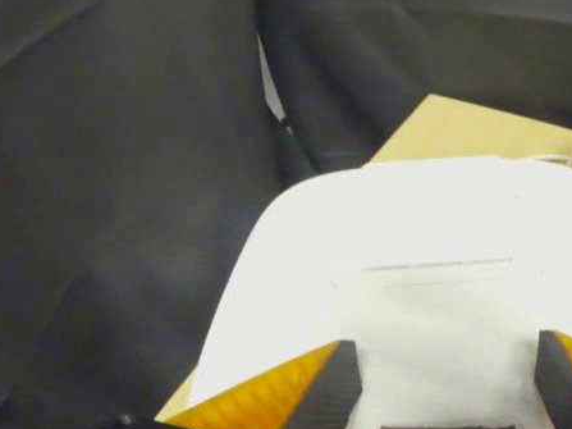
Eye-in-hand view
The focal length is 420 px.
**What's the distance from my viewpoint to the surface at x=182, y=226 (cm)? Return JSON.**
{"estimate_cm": 84.6}

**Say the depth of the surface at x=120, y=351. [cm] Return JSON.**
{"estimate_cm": 82.8}

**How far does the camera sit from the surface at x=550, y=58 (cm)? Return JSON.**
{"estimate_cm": 46.3}

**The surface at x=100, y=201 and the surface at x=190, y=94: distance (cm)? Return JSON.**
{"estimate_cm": 27.7}

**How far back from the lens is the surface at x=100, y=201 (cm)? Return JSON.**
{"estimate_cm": 70.2}

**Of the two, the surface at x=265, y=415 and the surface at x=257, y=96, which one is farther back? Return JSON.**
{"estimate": "surface at x=257, y=96"}

